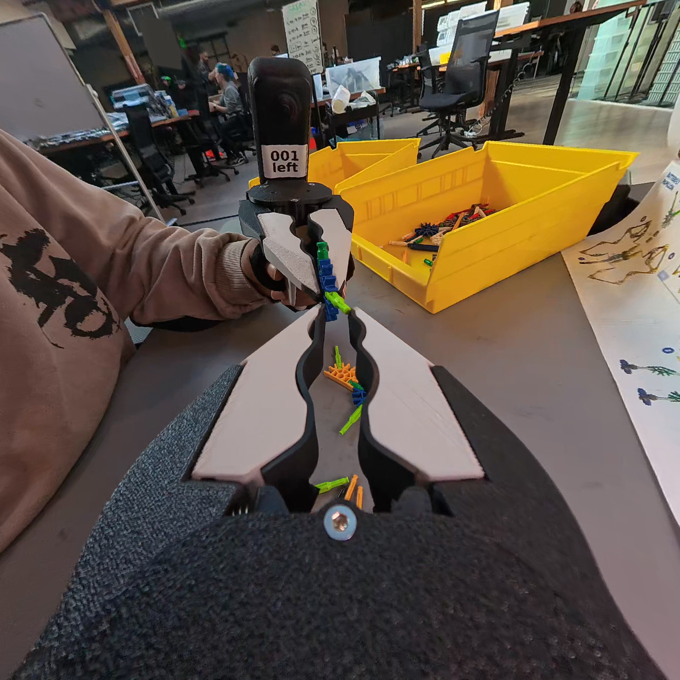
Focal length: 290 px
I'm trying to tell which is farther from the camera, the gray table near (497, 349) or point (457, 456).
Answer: The gray table near (497, 349).
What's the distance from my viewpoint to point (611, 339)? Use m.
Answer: 0.268 metres.
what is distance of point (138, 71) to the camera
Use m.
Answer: 4.673 metres.
